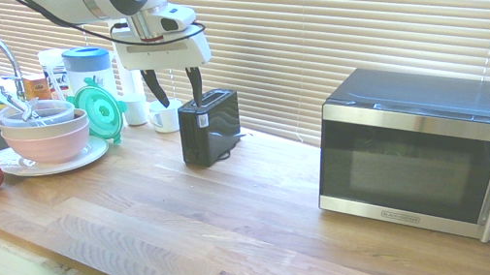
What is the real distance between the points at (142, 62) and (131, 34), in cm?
5.8
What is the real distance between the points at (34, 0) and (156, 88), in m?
0.272
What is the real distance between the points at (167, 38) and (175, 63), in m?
0.052
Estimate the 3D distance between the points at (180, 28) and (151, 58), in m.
0.112
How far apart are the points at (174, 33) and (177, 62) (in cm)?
6.6
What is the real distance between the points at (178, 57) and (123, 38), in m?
0.114
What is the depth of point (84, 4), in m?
0.617
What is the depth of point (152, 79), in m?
0.837
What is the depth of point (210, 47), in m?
0.781
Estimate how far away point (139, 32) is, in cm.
73.2
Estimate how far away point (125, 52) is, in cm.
79.7
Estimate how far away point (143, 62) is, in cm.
80.4
